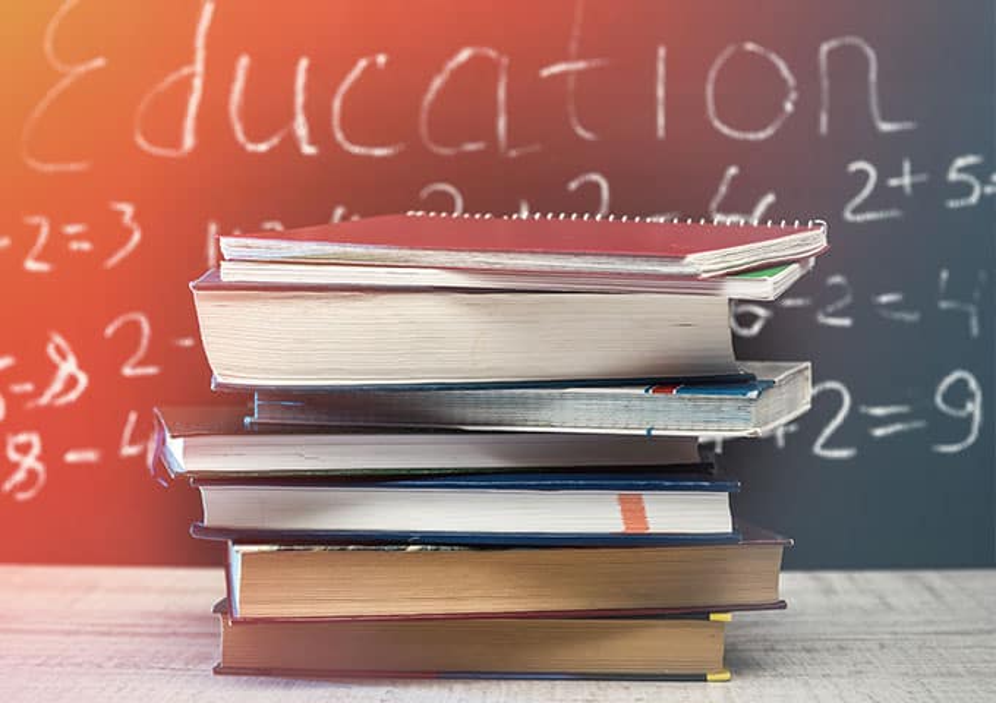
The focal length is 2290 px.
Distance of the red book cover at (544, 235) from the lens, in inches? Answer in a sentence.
The range from the camera to the red book cover at (544, 235) is 35.0 inches.

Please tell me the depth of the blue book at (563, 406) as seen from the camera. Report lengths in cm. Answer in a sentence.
The blue book at (563, 406) appears at a camera distance of 85.1 centimetres.

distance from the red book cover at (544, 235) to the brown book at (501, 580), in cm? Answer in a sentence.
The real-world distance between the red book cover at (544, 235) and the brown book at (501, 580) is approximately 13.5 centimetres.

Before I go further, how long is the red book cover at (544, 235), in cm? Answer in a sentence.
In real life, the red book cover at (544, 235) is about 23.1 centimetres long.

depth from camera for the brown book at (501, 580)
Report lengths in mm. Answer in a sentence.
From the lens, the brown book at (501, 580) is about 867 millimetres away.

